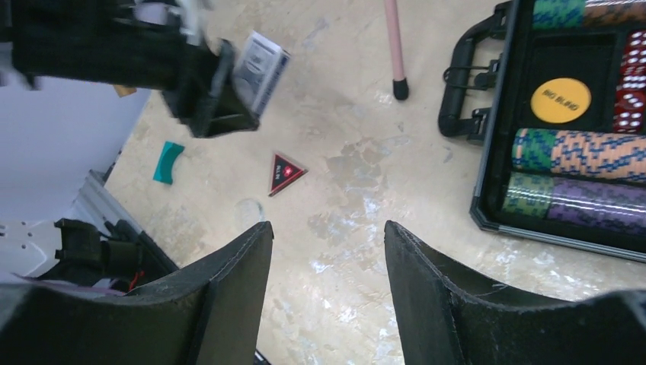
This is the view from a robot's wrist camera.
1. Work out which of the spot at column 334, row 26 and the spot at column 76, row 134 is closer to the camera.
The spot at column 334, row 26.
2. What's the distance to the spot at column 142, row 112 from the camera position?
70.6cm.
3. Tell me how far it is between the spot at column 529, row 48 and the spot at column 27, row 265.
64.8cm.
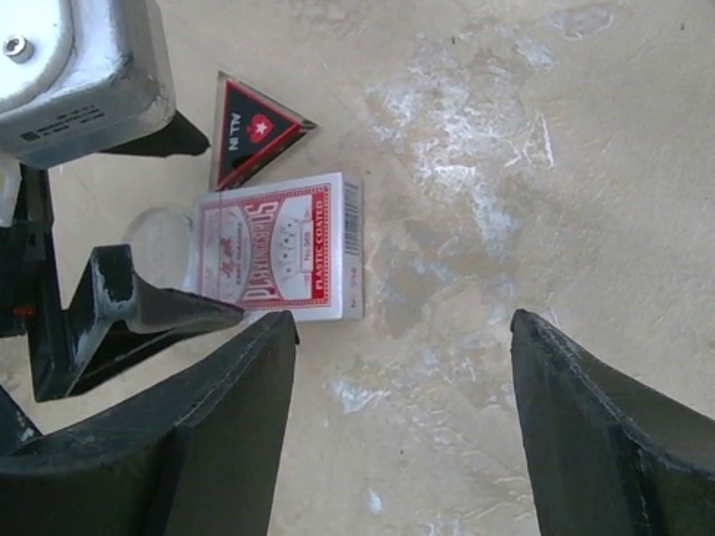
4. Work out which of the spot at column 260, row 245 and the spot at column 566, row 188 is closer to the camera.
The spot at column 566, row 188.
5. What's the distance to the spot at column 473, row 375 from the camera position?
26.2cm.
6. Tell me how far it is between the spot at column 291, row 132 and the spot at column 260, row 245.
5.9cm.
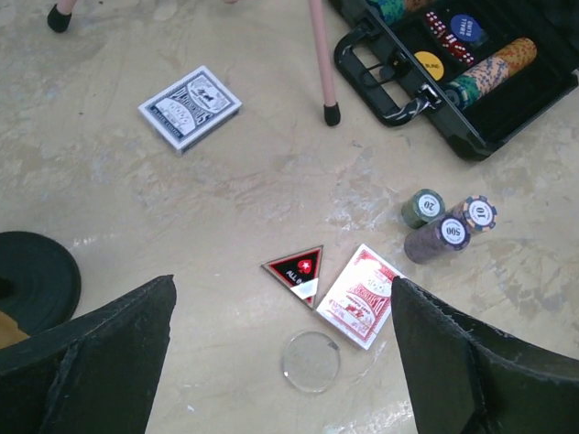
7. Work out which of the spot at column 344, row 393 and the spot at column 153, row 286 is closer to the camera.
The spot at column 153, row 286.
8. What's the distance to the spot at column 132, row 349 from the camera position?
10.9cm.
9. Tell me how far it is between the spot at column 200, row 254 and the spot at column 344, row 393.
20.0cm.
